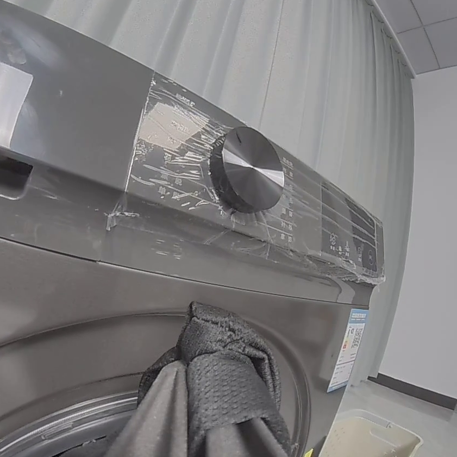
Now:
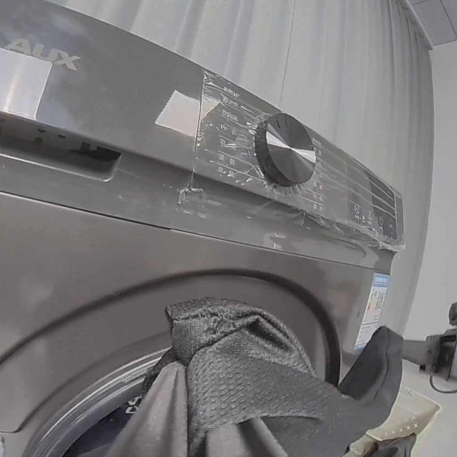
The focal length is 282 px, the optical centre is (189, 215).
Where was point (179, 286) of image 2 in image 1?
[113, 327]
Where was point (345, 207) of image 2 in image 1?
[319, 237]
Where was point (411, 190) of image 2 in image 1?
[390, 220]
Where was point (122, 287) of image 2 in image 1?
[40, 326]
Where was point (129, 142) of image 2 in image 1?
[47, 154]
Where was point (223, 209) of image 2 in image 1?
[167, 238]
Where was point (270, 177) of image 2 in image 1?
[227, 202]
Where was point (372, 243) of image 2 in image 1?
[349, 277]
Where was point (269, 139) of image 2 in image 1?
[226, 156]
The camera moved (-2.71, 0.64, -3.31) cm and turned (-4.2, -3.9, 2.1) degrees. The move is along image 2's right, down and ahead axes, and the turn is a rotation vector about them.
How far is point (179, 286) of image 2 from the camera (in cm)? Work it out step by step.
Same point in image 1: (113, 327)
Lens distortion: too large to triangulate
Estimated depth ≈ 21.4 cm
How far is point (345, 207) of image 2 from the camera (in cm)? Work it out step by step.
Same point in image 1: (319, 237)
Lens distortion: too large to triangulate
Estimated depth ≈ 28.6 cm
